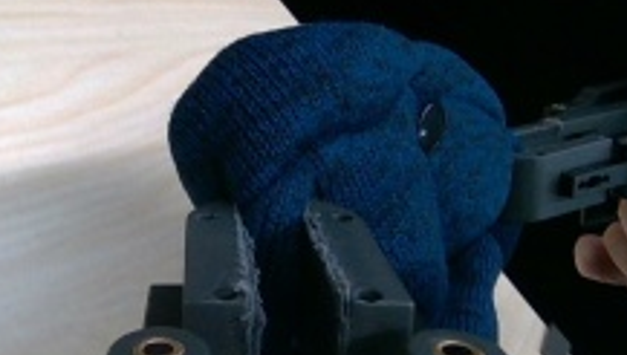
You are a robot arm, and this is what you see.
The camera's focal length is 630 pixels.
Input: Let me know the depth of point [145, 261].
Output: 24 cm
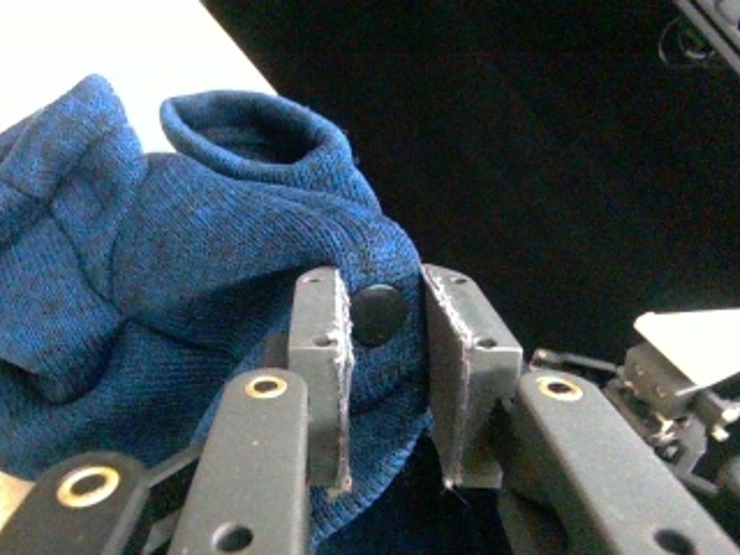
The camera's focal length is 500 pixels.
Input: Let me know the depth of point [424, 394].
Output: 11 cm
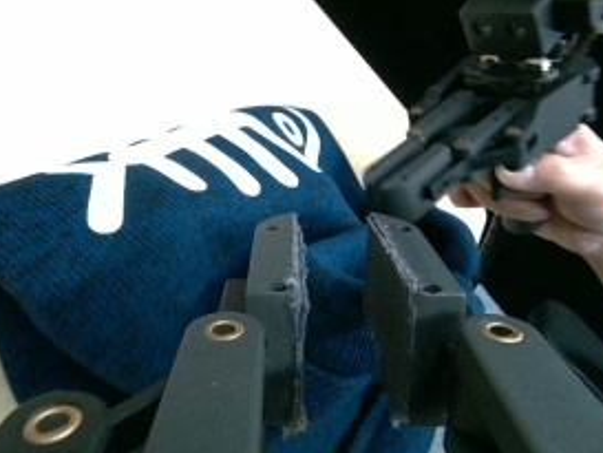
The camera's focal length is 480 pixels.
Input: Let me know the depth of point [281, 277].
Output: 8 cm
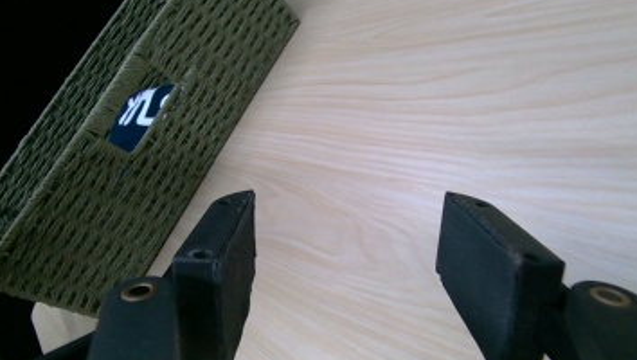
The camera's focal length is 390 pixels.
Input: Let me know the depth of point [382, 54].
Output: 33 cm
